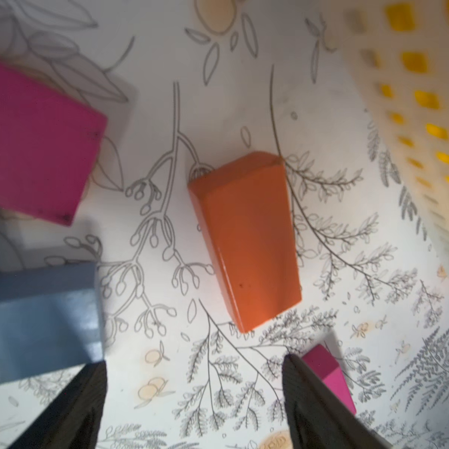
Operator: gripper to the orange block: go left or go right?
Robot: Right
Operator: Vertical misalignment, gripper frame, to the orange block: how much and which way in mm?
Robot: Up: 44 mm
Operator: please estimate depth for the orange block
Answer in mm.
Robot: 85 mm
